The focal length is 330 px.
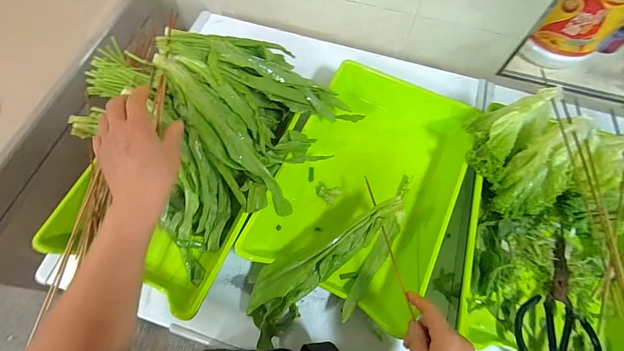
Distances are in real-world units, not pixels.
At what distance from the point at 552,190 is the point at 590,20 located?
14.40 inches

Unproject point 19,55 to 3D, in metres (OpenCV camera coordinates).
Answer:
(-0.644, -0.265, 0.710)

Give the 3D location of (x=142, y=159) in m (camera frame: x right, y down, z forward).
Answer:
(-0.175, -0.017, 0.334)

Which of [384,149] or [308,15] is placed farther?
[308,15]

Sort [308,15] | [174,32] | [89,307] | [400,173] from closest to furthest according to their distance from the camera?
[89,307] < [174,32] < [400,173] < [308,15]

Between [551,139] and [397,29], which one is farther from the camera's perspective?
[397,29]

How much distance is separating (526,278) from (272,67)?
50.7cm

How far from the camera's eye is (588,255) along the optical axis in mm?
525

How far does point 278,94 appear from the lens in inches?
20.18

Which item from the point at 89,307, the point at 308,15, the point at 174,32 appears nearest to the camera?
the point at 89,307

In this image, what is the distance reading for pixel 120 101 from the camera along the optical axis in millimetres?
368

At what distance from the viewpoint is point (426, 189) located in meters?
0.567

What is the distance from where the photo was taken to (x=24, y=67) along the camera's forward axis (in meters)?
0.724

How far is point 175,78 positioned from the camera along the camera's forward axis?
0.453 meters

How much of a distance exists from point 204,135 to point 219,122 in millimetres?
27

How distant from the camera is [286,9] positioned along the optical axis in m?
0.761

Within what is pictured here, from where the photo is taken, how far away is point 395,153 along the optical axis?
0.595 m

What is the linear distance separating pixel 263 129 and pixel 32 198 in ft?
1.515

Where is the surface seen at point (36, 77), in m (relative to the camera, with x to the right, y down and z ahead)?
(-0.636, -0.227, 0.743)

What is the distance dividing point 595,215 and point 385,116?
36.2 cm

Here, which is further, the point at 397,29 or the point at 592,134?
the point at 397,29

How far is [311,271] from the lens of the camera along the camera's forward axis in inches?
18.23

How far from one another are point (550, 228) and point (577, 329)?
15.0 centimetres
